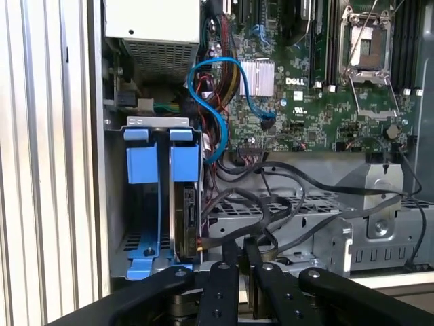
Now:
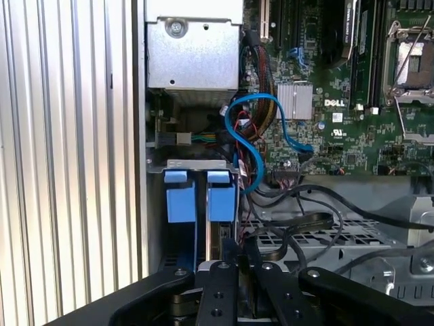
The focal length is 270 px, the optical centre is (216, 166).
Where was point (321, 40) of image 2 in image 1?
[281, 19]
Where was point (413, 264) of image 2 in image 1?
[369, 229]
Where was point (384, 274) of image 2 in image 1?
[344, 231]
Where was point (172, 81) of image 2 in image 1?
[131, 31]
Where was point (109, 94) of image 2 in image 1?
[65, 68]
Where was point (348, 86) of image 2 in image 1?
[308, 65]
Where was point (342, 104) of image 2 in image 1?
[302, 82]
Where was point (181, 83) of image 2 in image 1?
[140, 34]
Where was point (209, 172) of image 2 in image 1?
[171, 130]
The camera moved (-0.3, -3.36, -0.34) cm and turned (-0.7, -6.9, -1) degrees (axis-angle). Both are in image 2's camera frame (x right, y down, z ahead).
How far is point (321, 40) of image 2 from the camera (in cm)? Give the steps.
Same point in image 1: (281, 19)
Lens distortion: small
Without the rotation = (281, 19) rotated by (0.7, 6.9, 1) degrees = (320, 10)
Disparity in y = 10 - 40 = -30 px
Pixels from centre = 10 - 166 = -156 px
Depth = (focal length · move down - pixels from centre · move ahead) / disparity = (270 · (-3.36) - (-156) · (-0.34)) / (-30) = (-907.2 - 53.04) / (-30) = -960.24 / (-30) = 32.0 cm
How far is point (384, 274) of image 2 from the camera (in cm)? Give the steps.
Same point in image 1: (344, 231)
Lens distortion: small
Without the rotation = (344, 231) rotated by (0.7, 6.9, 1) degrees = (385, 234)
Disparity in y = 234 - 274 = -40 px
Pixels from centre = 234 - 166 = 68 px
Depth = (focal length · move down - pixels from centre · move ahead) / disparity = (270 · (-3.36) - 68 · (-0.34)) / (-40) = (-907.2 - (-23.12)) / (-40) = -884.08 / (-40) = 22.1 cm
